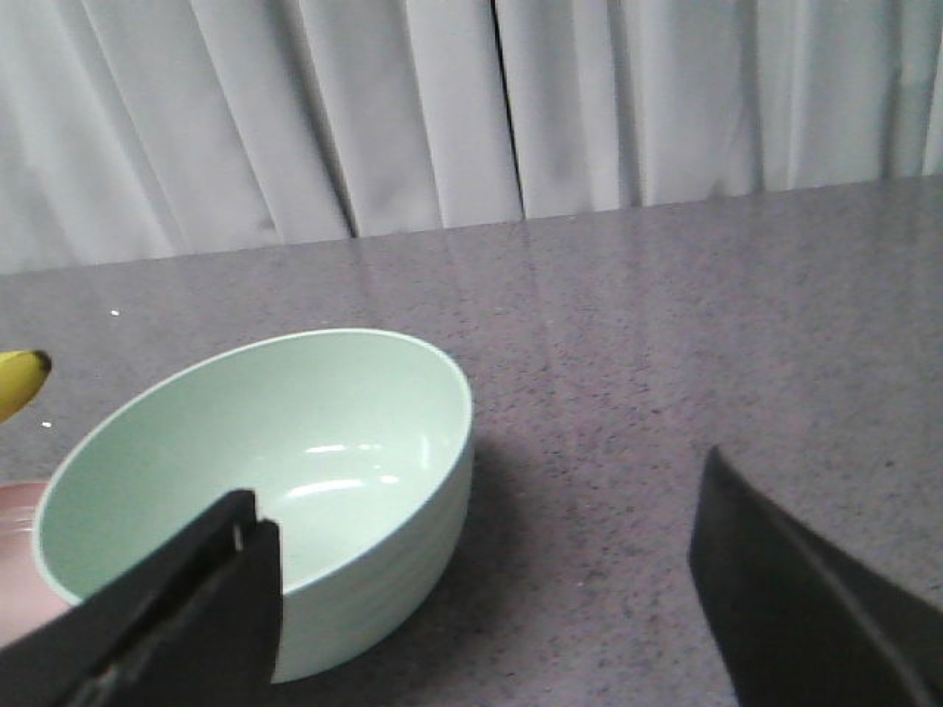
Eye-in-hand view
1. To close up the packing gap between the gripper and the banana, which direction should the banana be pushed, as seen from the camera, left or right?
Right
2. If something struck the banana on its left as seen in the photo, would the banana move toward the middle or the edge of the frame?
The middle
